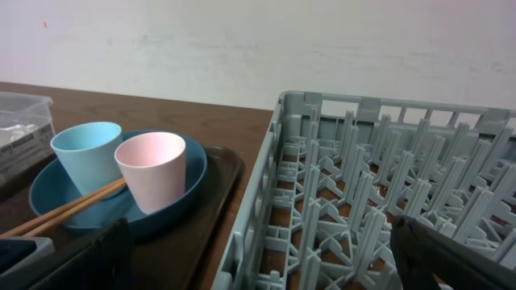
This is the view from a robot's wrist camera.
To reach the pale-pink cup at (x=151, y=154) from the image centre, should the gripper move towards or away from the image's right edge?
away from
In the camera's view, shifting the gripper which way, right or left, would widen the sideways gap to the pale-pink cup at (x=151, y=154)?
right
